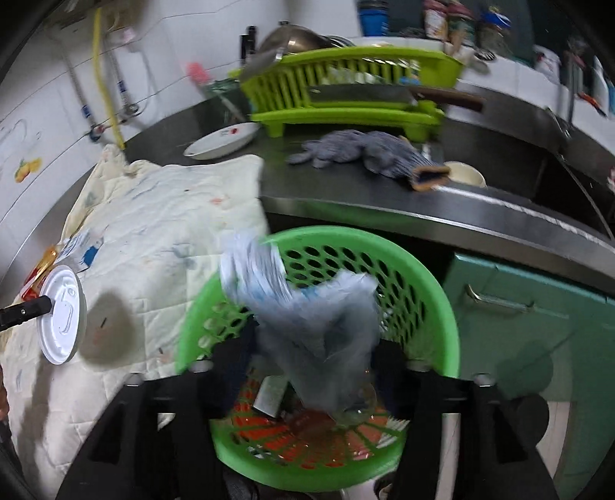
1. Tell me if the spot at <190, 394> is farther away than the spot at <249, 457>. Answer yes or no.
no
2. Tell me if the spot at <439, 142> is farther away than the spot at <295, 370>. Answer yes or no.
yes
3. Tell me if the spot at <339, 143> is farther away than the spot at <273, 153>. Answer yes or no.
no
